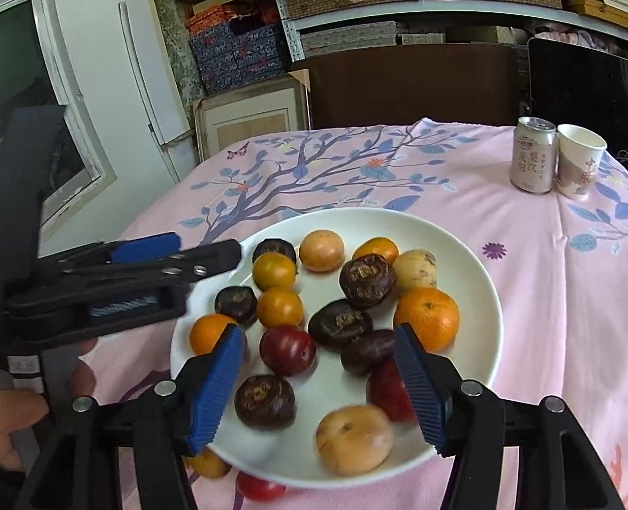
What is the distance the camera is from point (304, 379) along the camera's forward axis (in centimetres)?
20.9

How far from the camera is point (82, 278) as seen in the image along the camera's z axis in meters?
0.10

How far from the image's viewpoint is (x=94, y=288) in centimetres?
9.6

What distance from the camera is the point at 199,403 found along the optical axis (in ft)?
0.25

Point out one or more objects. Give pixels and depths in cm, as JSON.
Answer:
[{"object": "pale brown fruit", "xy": [354, 441], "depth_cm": 13.0}, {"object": "small orange fruit", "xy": [208, 463], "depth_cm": 15.7}, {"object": "plate", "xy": [481, 270], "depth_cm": 21.0}]

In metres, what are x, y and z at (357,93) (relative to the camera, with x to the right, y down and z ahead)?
(0.168, -0.630, 1.059)

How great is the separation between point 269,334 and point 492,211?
28.2cm

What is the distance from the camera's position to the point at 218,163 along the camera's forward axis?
633 mm

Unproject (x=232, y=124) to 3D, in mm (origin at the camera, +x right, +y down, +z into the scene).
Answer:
(-387, -614, 1301)

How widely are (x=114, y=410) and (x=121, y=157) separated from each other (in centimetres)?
143.5

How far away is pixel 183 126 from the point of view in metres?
1.39

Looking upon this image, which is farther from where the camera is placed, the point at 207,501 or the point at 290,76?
the point at 290,76

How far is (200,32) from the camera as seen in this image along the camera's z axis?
1.18 m

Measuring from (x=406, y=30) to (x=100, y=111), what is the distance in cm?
133.8

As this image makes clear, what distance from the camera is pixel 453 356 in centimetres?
19.0

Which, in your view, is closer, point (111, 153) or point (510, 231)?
point (510, 231)

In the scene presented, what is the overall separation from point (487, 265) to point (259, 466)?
0.826ft

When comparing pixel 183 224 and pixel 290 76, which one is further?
pixel 290 76
